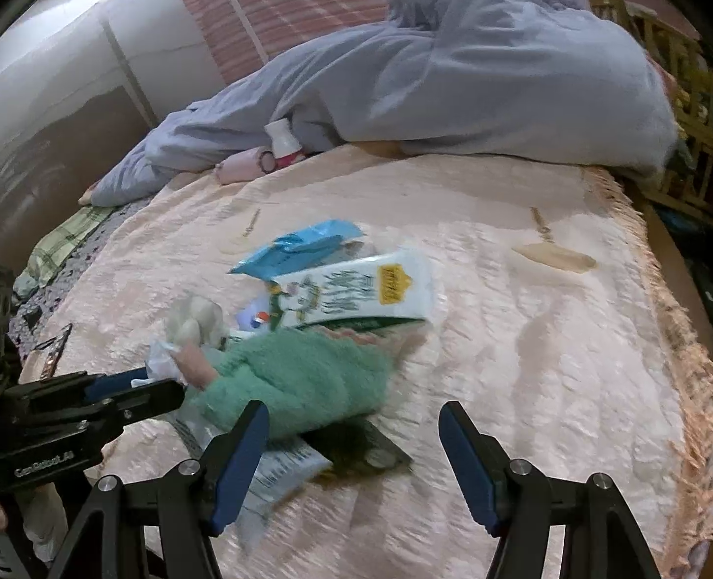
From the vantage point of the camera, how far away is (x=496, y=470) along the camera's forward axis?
0.067 metres

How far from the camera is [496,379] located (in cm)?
17.0

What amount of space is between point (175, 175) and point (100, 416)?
0.817 meters

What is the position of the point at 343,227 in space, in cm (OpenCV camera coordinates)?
(-1.1, -5.4, 26.4)

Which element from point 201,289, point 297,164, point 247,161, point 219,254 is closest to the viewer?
point 201,289

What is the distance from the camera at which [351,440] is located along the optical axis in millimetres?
140

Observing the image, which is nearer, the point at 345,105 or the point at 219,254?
the point at 345,105

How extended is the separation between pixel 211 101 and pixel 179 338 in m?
0.722

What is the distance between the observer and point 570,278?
0.197 metres

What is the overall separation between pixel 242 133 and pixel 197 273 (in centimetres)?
32.1

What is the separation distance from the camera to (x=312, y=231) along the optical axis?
0.869 feet

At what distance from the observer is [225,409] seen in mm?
123

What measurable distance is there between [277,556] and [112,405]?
0.425 feet

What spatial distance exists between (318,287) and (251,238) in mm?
241

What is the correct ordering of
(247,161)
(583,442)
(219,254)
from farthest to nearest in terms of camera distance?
1. (247,161)
2. (219,254)
3. (583,442)

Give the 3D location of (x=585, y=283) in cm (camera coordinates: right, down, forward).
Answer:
(18.0, -1.1, 19.0)

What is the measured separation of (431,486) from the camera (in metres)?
0.136

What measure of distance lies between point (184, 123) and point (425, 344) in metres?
0.781

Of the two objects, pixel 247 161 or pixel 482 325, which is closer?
pixel 482 325

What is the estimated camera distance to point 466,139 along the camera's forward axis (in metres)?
0.295

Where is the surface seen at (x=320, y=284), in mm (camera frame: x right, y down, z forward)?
(-25, -3, 211)

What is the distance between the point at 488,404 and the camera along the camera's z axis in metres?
0.159

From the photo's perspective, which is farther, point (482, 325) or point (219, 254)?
point (219, 254)
